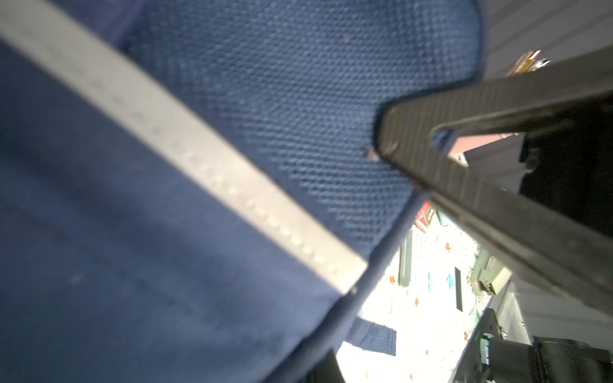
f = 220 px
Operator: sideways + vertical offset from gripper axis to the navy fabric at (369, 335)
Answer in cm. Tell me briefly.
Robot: It's 6.6 centimetres right and 13.7 centimetres down.
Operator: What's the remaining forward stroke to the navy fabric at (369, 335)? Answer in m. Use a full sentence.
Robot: Counting only the direction the gripper points, the navy fabric at (369, 335) is ahead of the jaw tips by 0.074 metres.
